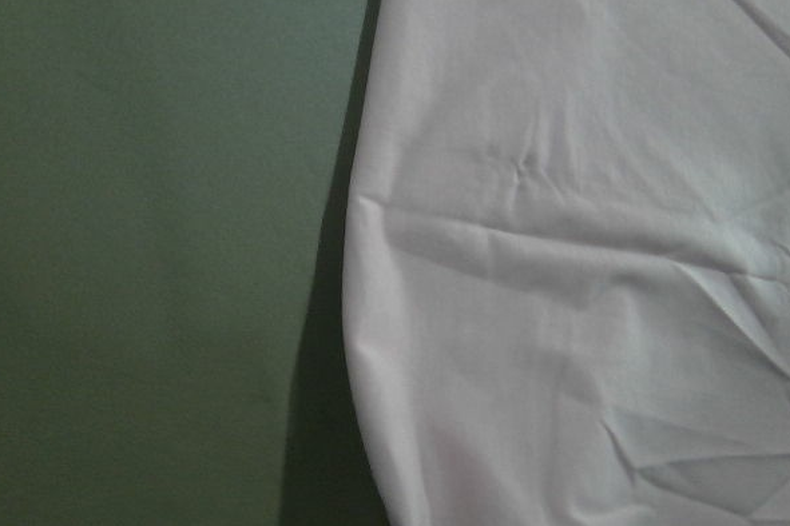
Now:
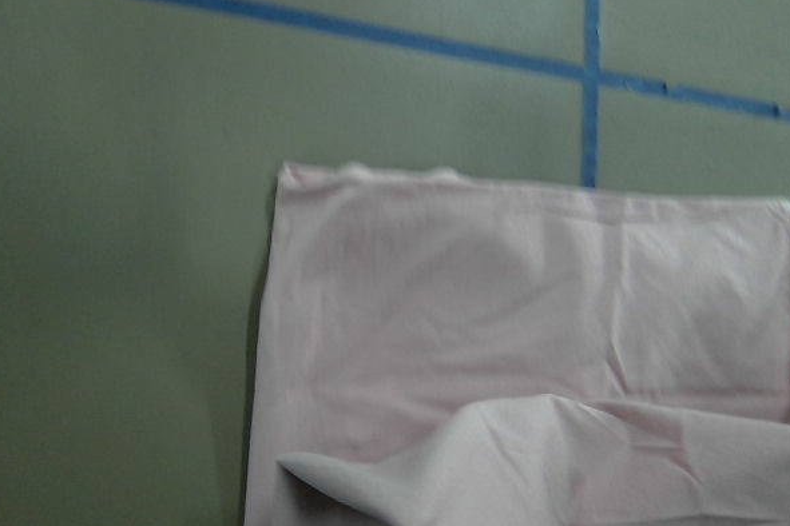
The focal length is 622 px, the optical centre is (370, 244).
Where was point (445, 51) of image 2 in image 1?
out of view
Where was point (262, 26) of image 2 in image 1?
out of view
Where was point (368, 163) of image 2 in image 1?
out of view
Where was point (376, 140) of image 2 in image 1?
out of view
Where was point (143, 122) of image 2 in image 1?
out of view
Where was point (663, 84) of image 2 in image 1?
out of view
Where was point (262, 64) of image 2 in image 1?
out of view
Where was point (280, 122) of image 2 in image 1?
out of view
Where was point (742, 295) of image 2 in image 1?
out of view
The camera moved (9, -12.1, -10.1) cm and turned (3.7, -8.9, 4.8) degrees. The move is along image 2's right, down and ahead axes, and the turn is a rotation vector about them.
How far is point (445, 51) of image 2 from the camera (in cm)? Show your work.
In image 1: out of view, so can't triangulate
Estimated depth ≈ 34.1 cm
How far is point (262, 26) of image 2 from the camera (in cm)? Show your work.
In image 1: out of view, so can't triangulate
Estimated depth ≈ 32.3 cm
